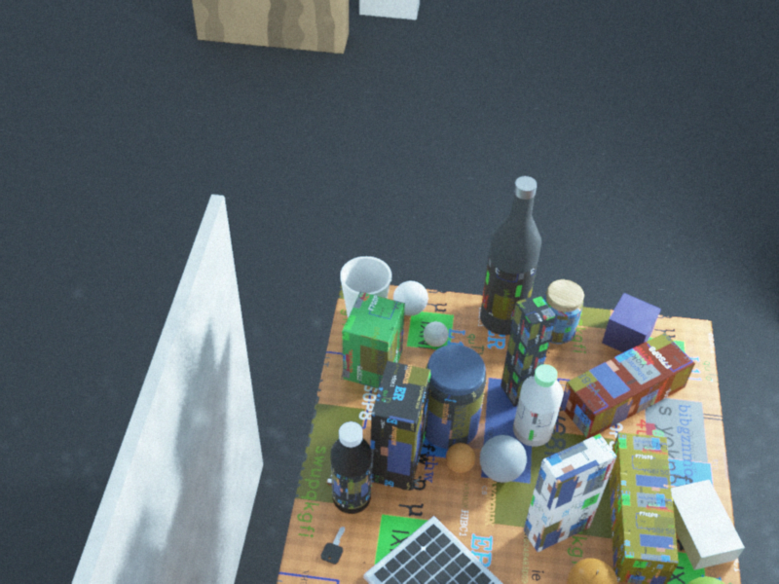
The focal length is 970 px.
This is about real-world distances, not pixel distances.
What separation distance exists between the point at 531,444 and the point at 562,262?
1229 millimetres

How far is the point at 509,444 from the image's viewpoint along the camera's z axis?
1.378 meters

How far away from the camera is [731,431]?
2.274 meters

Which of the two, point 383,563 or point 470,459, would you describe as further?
point 470,459

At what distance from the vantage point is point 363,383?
4.977 ft

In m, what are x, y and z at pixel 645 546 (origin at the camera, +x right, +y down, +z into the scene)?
(0.334, 0.333, 1.274)

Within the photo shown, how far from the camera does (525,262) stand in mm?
1460

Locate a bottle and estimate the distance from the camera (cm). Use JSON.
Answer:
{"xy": [351, 470], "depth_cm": 128.4}

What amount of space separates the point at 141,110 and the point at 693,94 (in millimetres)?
1735

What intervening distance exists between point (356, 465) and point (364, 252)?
4.527 feet

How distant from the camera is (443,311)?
5.315 feet

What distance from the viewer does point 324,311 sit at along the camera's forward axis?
2.483 m

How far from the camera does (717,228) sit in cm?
271.2

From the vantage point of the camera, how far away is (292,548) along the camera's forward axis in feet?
4.390

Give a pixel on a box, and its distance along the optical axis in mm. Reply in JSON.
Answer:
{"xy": [568, 492], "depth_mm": 1234}

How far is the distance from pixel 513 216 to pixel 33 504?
1306 mm

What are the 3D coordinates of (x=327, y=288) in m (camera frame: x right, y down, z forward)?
(-0.161, -0.009, 2.534)

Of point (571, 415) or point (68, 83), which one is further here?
point (68, 83)

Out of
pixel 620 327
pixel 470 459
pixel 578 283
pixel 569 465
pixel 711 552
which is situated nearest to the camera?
pixel 569 465
